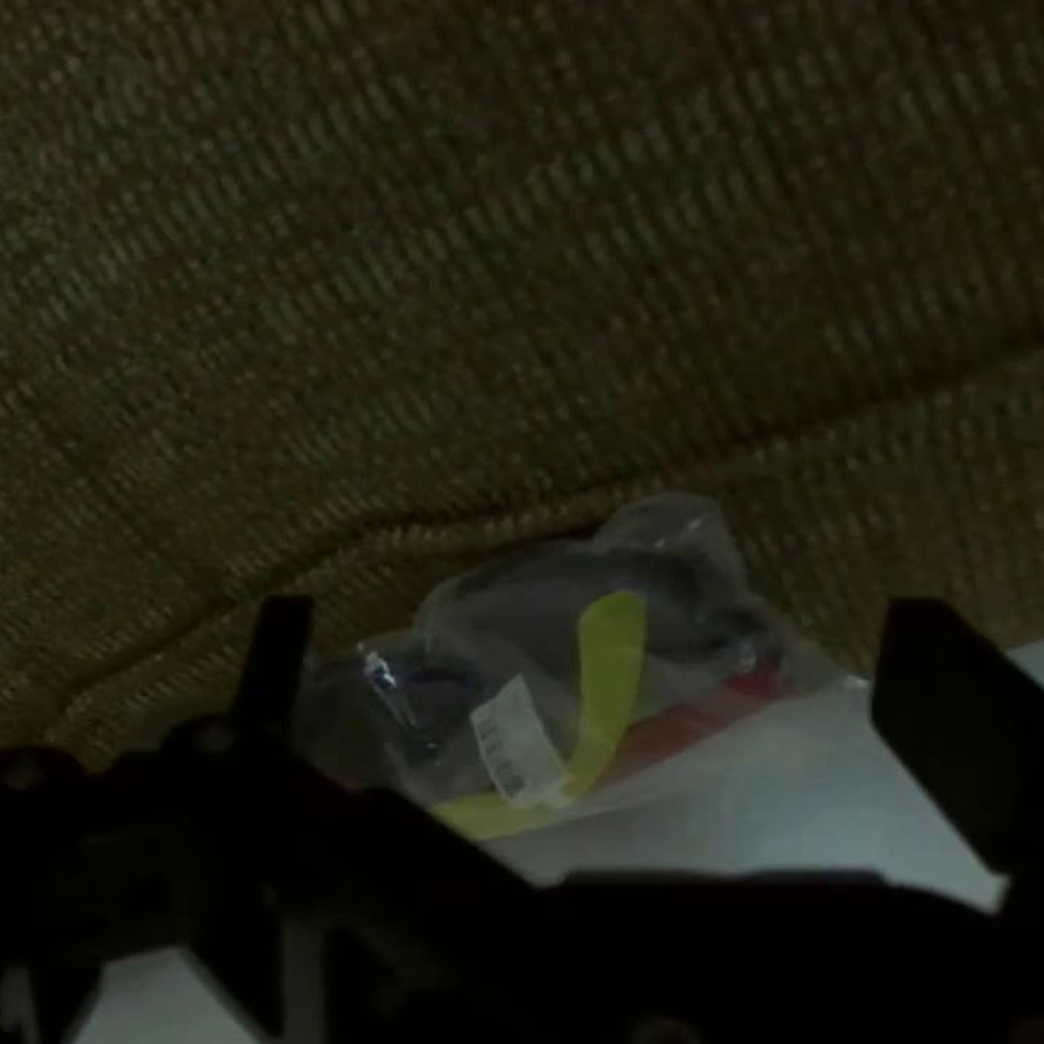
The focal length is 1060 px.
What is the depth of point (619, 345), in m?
0.170
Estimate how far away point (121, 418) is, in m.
0.198
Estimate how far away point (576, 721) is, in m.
0.207
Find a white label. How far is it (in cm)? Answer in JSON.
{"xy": [522, 763], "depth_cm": 21.5}
